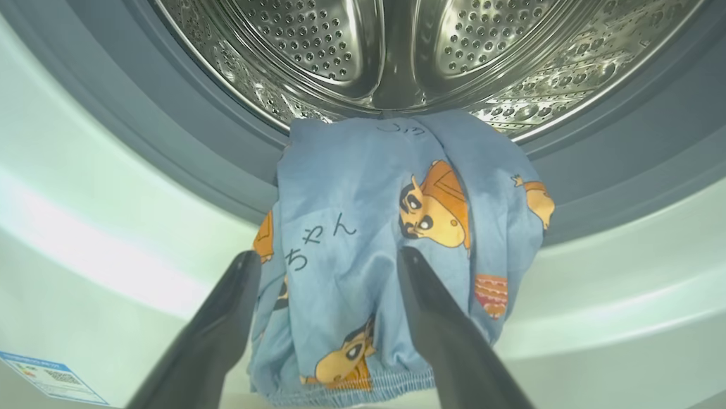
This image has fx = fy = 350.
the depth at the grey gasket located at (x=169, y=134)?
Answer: I'd say 141 mm.
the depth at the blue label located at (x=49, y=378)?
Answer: I'd say 280 mm.
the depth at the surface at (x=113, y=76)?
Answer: I'd say 125 mm.
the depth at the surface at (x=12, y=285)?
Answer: I'd say 186 mm.
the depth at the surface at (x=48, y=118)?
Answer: I'd say 135 mm.
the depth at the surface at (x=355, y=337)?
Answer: I'd say 149 mm.
